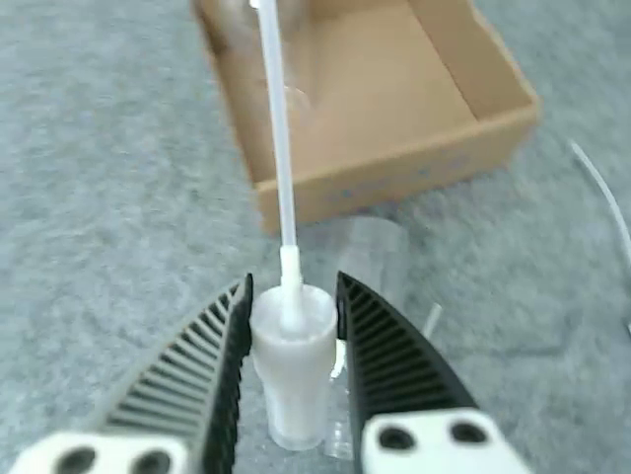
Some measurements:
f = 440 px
Along the viewing direction, how far away is the surface at x=95, y=91, in mm?
Approximately 343 mm.
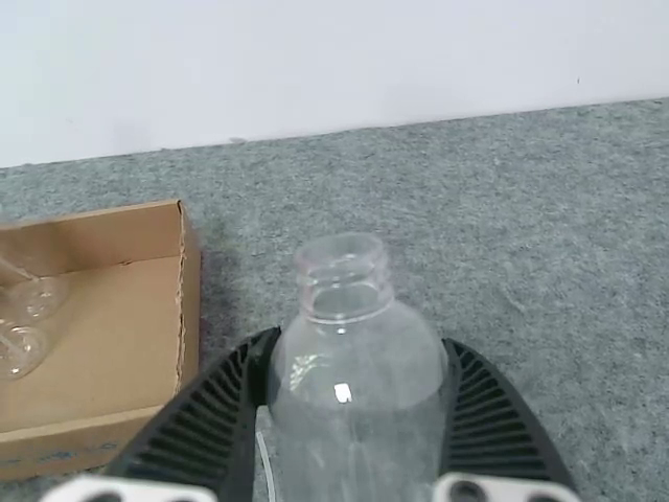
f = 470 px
Along the viewing direction, how far away is the surface at x=70, y=396, in mm?
Approximately 294 mm.
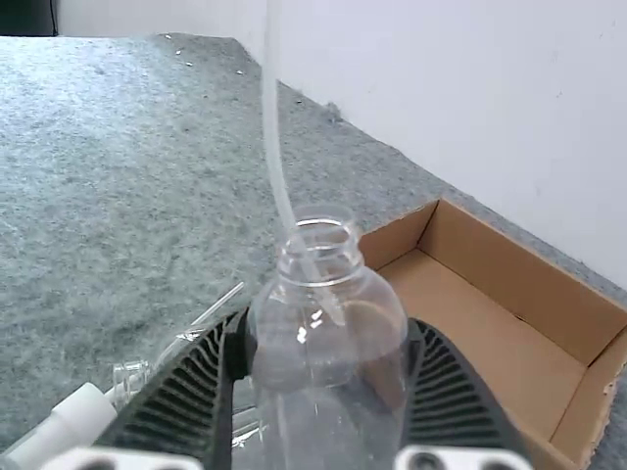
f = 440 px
Along the viewing direction, how far away is the box at x=490, y=324, in mm?
Approximately 403 mm.
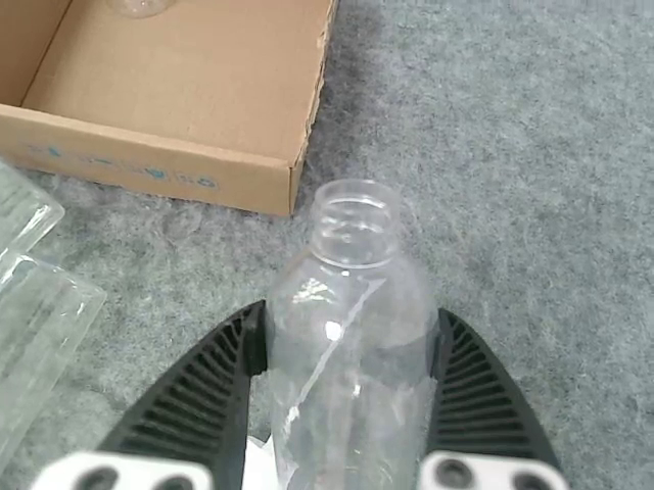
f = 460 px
Along the viewing direction, how far away is the surface at x=129, y=279, in mm?
Approximately 224 mm.
